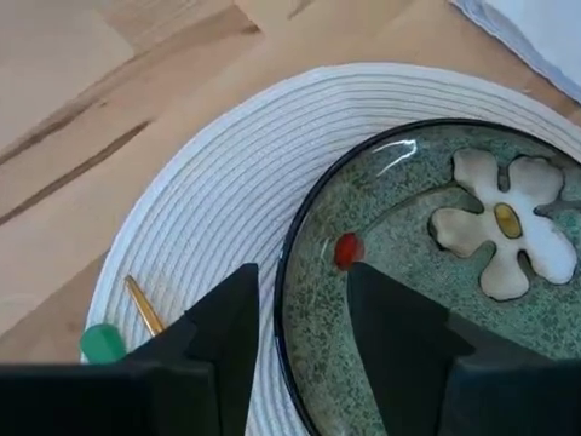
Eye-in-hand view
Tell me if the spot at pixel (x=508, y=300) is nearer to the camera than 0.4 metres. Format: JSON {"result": true}
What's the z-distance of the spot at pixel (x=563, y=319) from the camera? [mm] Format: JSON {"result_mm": 231}
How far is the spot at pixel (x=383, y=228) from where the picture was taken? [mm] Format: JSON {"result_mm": 228}
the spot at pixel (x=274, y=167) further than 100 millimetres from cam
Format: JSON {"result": true}
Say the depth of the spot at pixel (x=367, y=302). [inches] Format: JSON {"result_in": 3.6}
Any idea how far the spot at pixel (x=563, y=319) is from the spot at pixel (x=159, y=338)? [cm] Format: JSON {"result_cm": 24.5}
